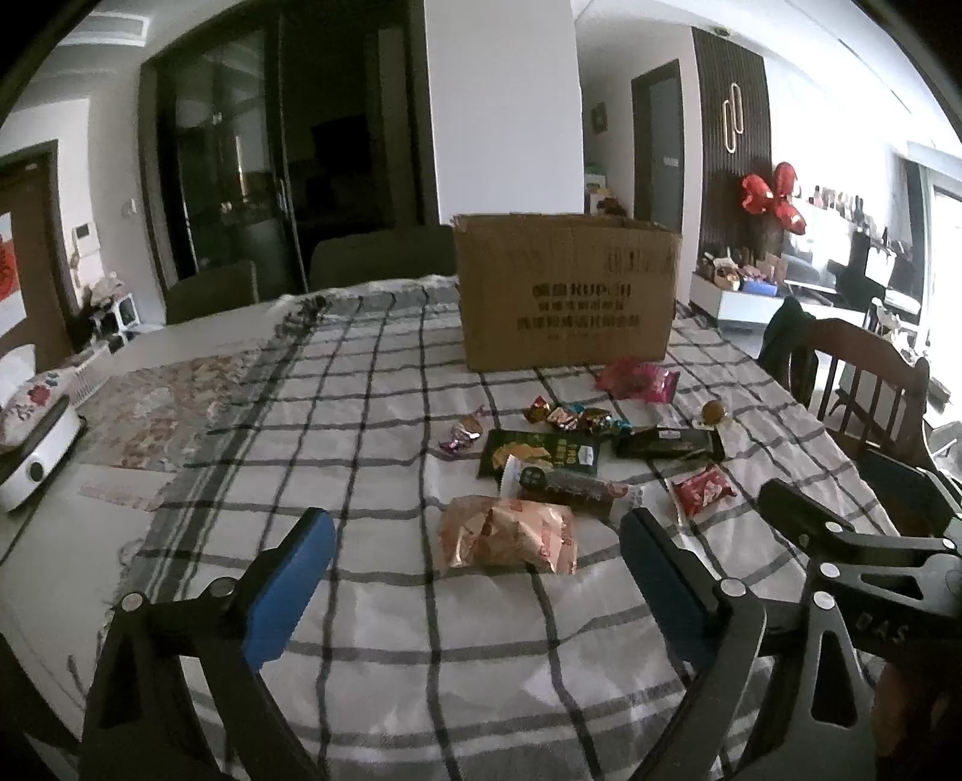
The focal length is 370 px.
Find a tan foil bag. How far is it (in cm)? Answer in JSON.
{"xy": [508, 535], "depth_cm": 18.1}
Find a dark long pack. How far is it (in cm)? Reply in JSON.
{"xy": [668, 445], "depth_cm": 26.0}
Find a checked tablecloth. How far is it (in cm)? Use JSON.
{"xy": [373, 457], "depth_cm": 28.9}
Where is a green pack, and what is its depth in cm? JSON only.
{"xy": [542, 451], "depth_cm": 26.7}
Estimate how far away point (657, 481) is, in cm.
24.5
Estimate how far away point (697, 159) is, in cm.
175.9
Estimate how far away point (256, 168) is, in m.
1.23
